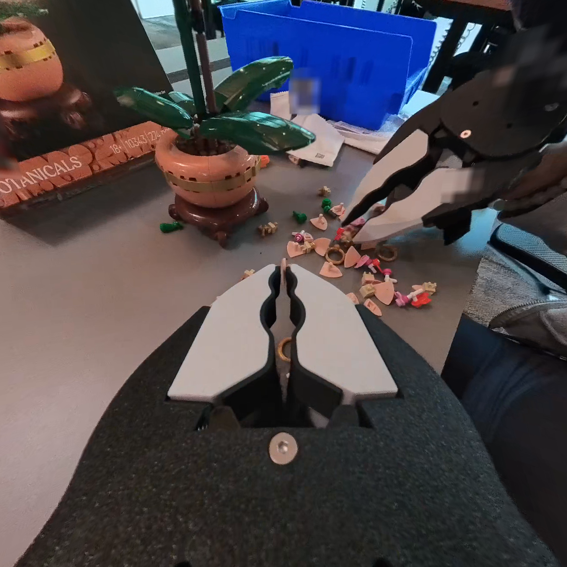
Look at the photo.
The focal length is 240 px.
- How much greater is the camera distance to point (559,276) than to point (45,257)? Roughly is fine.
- 11 centimeters
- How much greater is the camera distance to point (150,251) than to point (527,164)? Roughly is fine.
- 6 centimeters
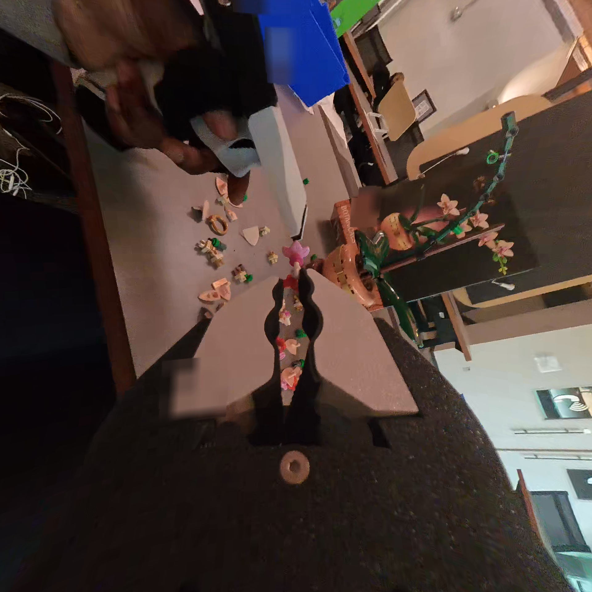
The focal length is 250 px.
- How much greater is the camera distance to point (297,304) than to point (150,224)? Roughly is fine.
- 11 centimeters
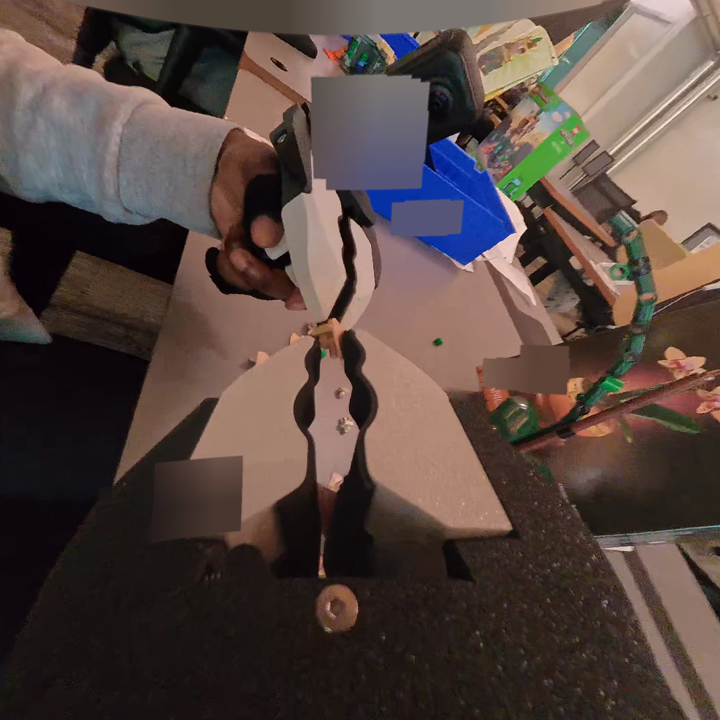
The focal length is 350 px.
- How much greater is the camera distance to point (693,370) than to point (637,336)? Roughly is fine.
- 14 centimeters
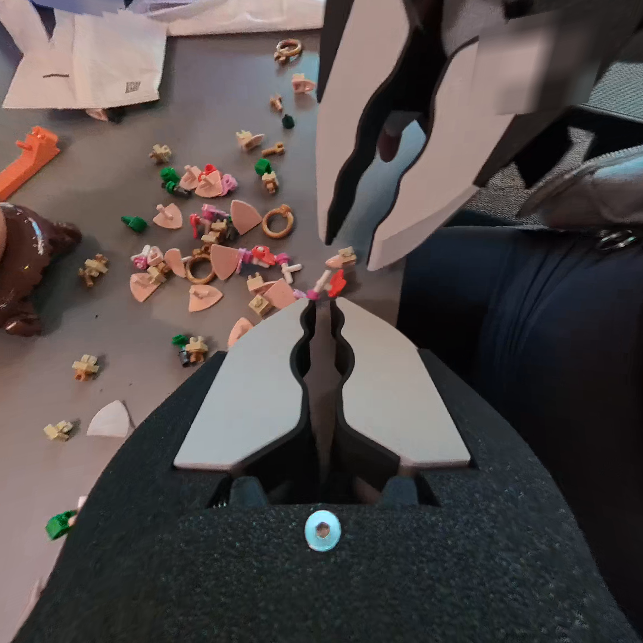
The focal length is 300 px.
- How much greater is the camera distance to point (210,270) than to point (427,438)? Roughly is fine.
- 11 centimeters
